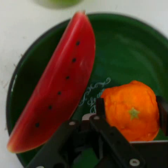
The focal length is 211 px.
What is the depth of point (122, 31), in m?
0.252
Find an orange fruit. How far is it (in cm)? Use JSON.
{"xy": [132, 110], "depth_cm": 17.0}
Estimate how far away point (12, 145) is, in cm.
19.9
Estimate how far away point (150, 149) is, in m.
0.111
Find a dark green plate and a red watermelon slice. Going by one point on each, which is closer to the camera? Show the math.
Dark green plate: pixel (141, 45), depth ≈ 25.5 cm
Red watermelon slice: pixel (57, 91), depth ≈ 21.2 cm
Depths: 21.2 < 25.5
Closer: red watermelon slice
